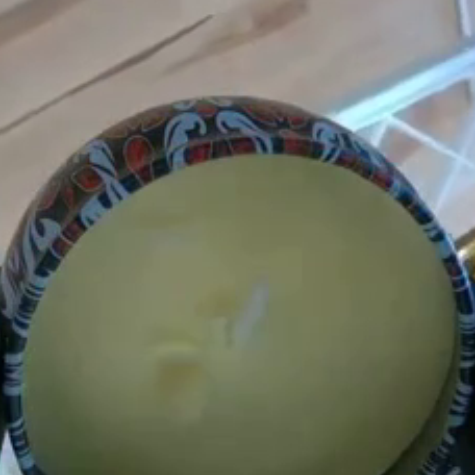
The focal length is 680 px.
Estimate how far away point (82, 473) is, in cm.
8.5
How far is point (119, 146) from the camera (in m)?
0.080
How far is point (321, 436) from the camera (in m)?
0.088
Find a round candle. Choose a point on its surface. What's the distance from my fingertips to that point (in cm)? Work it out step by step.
Where the fingertips would meet: at (229, 306), depth ≈ 10.9 cm
Round candle: at (240, 346), depth ≈ 8.4 cm
Ahead = object depth - fingertip depth = 8.4 - 10.9 = -2.5 cm
Right of the fingertips ≈ -0.1 cm
Down from the fingertips ≈ 0.1 cm
Straight-line distance = √(ahead² + right² + down²) = √((-2.5)² + (-0.1)² + 0.1²) = 2.5 cm
